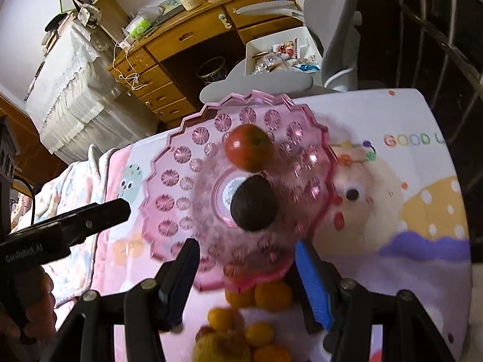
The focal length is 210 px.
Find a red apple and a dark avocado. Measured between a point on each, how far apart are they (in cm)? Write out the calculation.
Red apple: pixel (248, 151), depth: about 24.6 cm
Dark avocado: pixel (254, 204), depth: about 24.6 cm
Offset across the image: about 6.2 cm
Depth offset = 24.6 - 24.6 = 0.0 cm
Distance = sqrt(offset across the image^2 + depth offset^2) = sqrt(6.2^2 + 0.0^2) = 6.2 cm
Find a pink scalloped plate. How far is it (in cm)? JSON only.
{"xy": [178, 185], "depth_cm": 33.0}
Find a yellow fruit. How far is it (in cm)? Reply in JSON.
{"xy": [220, 354], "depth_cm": 17.2}
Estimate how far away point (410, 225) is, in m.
0.203
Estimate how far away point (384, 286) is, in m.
0.191
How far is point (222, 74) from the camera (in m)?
1.296
